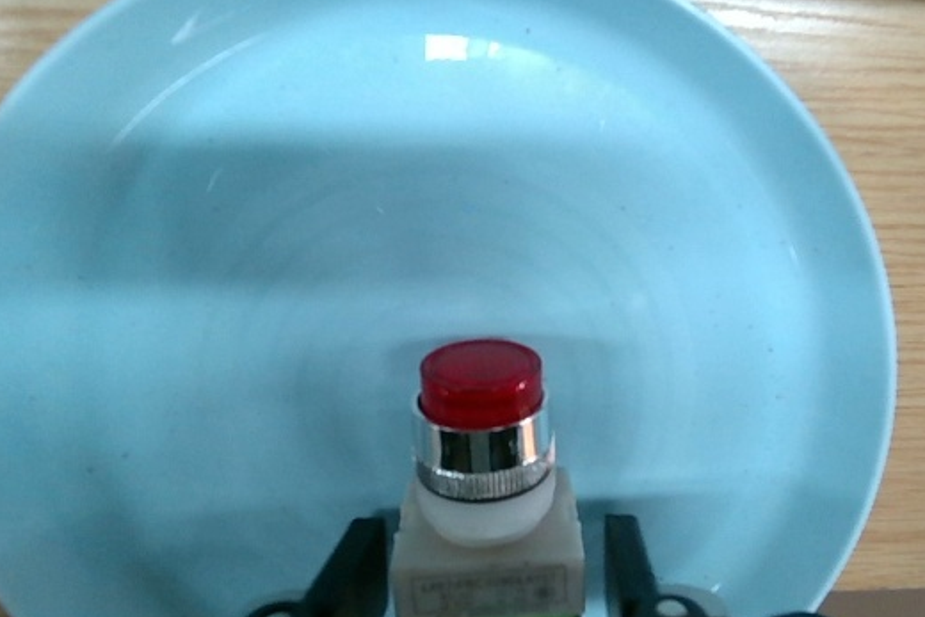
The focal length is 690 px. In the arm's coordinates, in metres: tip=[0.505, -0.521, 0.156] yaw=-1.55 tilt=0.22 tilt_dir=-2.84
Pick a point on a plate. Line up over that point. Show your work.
Plate: pixel (345, 146)
Spot straight below the gripper: (496, 552)
Gap right in the image ≈ -0.026 m
Gap up in the image ≈ 0.096 m
Image right, in the arm's axes = (cos(yaw), sin(yaw)) = (cos(-1.55), sin(-1.55)) = (0.021, -1.000)
Image up, in the arm's axes = (-sin(yaw), cos(yaw)) = (1.000, 0.021)
Move = gap right × image right + gap up × image up = -0.026 × (0.021, -1.000) + 0.096 × (1.000, 0.021) = (0.095, 0.028) m
Target = tip + move = (0.505, -0.521) + (0.095, 0.028) = (0.600, -0.493) m
Distance to move = √(0.095² + 0.028²) = 0.099 m
Lined up to begin with (within 0.02 m)? 0.099 ≥ 0.02, so no
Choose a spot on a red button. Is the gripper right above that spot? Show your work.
Red button: pixel (481, 383)
Spot straight below the gripper: (496, 552)
Gap right in the image ≈ -0.001 m
Gap up in the image ≈ 0.054 m
Image right, in the arm's axes = (cos(yaw), sin(yaw)) = (cos(-1.55), sin(-1.55)) = (0.021, -1.000)
Image up, in the arm's axes = (-sin(yaw), cos(yaw)) = (1.000, 0.021)
Move = gap right × image right + gap up × image up = -0.001 × (0.021, -1.000) + 0.054 × (1.000, 0.021) = (0.054, 0.002) m
Target = tip + move = (0.505, -0.521) + (0.054, 0.002) = (0.559, -0.519) m
Distance to move = √(0.054² + 0.002²) = 0.054 m
Lined up (within 0.02 m)? 0.054 ≥ 0.02, so no
